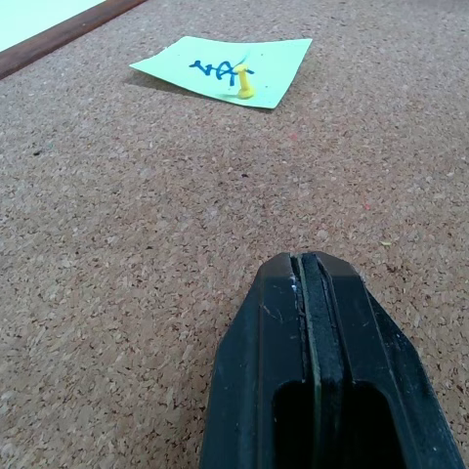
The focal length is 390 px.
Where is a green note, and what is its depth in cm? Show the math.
Pixel: (197, 63)
Opposite edges: (138, 70), (295, 73)
Size in pixels = sqrt((295 - 138)^2 + (73 - 70)^2) = 157 px
Physical size: about 7.5 cm
Distance = focal length * physical size / size in pixels = 390 * 7.5 / 157 = 18.6 cm
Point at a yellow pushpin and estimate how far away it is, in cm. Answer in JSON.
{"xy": [247, 92], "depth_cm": 17.2}
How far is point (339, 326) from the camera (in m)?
0.07
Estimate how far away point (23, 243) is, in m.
0.12
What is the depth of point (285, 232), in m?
0.12
